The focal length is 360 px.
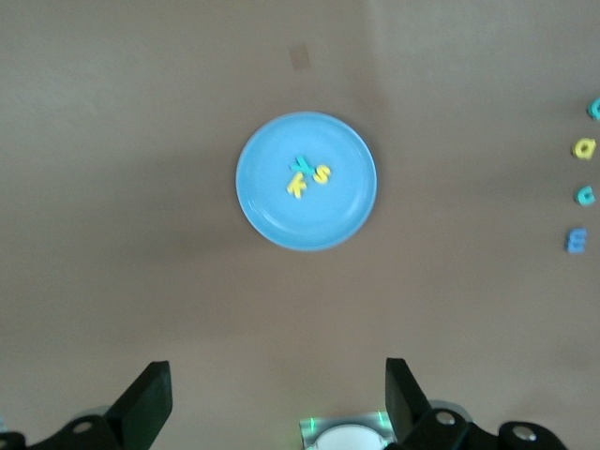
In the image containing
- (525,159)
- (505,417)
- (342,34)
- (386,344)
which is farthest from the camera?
(505,417)

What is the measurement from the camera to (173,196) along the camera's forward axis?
54.6cm

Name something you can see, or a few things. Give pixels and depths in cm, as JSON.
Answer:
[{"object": "blue plate", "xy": [272, 212], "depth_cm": 54.4}]

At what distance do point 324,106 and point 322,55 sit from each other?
0.064m

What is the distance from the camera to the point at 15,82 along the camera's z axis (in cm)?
49.2

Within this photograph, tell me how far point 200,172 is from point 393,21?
33.0 cm

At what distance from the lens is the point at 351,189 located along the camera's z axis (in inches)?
20.87

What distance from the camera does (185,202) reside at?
549mm

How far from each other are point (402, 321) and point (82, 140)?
574mm

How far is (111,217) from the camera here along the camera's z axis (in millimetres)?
560

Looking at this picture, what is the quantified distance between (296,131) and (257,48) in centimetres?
11.8

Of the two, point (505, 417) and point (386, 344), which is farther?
point (505, 417)

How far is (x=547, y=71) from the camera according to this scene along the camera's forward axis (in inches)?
18.83

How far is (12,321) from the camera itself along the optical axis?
630 mm

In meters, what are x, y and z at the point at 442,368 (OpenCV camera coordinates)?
(0.252, 0.253, 0.654)

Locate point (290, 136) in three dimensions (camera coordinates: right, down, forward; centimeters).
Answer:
(-1.8, -12.9, 50.5)

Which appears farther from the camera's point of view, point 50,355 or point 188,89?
point 50,355

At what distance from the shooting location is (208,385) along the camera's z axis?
0.675 m
